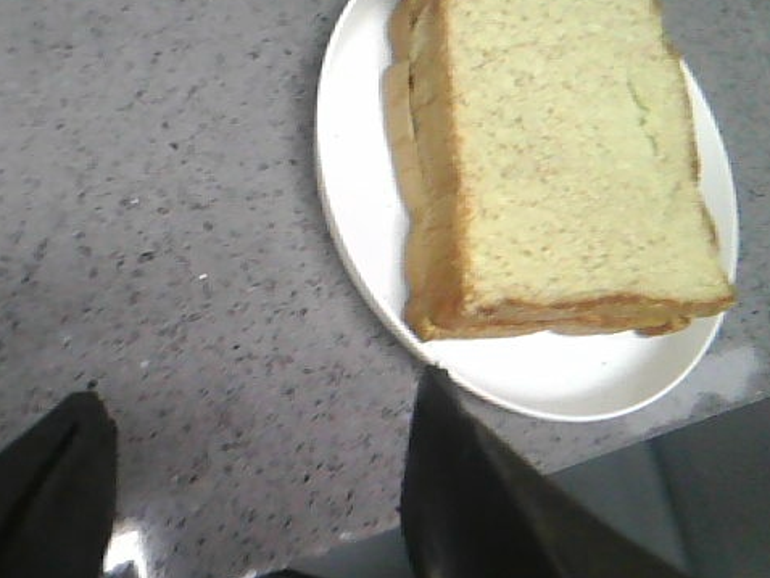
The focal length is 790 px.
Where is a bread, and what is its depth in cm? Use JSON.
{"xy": [542, 126], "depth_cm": 26.1}
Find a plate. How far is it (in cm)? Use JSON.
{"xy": [553, 375], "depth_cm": 28.5}
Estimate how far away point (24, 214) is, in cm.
23.0
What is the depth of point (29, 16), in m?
0.247
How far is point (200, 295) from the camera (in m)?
0.245
